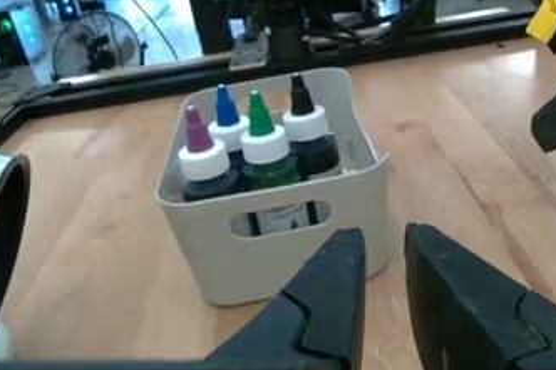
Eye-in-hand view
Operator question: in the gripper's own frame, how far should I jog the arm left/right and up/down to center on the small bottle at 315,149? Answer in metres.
0.019 m to the left; 0.063 m down.
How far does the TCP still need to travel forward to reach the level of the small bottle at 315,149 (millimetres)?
223 mm.
